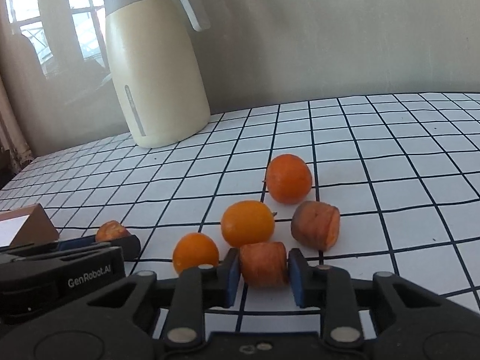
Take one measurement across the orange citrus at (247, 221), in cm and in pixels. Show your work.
Real span: about 3.6 cm
Edges: (221, 228), (273, 216)
Apparent span = sqrt((273 - 221)^2 + (228 - 216)^2) = 53 px
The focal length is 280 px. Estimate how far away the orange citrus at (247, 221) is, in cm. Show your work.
Distance = focal length * real span / apparent span = 280 * 3.6 / 53 = 19.0 cm
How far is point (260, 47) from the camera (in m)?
0.42
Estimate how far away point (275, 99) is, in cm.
46.7
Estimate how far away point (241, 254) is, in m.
0.14
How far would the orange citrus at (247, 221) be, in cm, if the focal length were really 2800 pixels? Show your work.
Distance = focal length * real span / apparent span = 2800 * 3.6 / 53 = 190.2 cm
